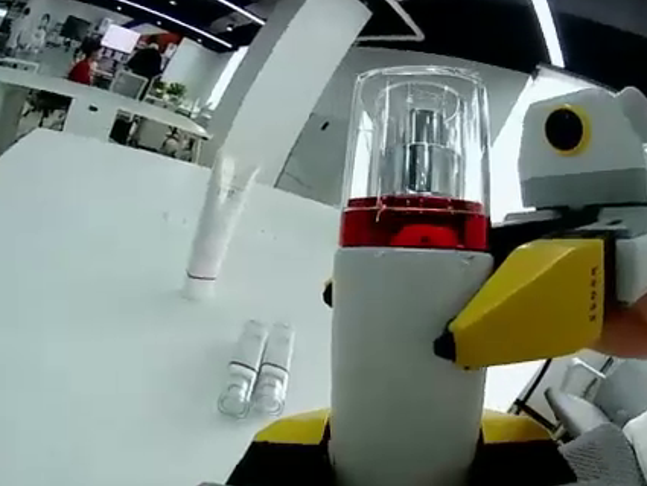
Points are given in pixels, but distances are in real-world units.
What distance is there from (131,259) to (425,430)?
1.444 ft

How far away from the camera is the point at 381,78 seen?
0.262 feet

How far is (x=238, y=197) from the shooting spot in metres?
0.362

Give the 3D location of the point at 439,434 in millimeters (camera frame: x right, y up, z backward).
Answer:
(25, -45, -62)

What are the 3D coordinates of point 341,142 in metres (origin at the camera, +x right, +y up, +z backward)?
(0.165, 1.078, -3.353)

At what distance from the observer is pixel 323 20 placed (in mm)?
2400

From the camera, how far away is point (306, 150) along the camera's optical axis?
3.639m

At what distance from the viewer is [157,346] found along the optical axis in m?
0.279

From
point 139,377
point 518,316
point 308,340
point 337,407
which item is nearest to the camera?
point 518,316

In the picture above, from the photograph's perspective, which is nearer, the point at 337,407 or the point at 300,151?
the point at 337,407

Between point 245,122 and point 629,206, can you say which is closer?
point 629,206

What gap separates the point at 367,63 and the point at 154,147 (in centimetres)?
308.3

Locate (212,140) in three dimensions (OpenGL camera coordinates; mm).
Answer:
(-1033, 906, -2687)

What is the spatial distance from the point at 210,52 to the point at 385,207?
6.731m

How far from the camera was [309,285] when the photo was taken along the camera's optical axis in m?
0.578

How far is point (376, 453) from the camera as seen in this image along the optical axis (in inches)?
2.54

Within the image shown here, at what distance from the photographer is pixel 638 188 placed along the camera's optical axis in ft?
0.300

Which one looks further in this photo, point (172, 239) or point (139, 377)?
point (172, 239)

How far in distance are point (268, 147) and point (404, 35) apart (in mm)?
1925

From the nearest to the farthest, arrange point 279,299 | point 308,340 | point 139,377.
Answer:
point 139,377
point 308,340
point 279,299

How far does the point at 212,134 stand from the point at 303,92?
90.6 cm

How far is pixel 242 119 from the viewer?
255.3cm

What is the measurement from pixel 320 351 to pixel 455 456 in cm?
34.8
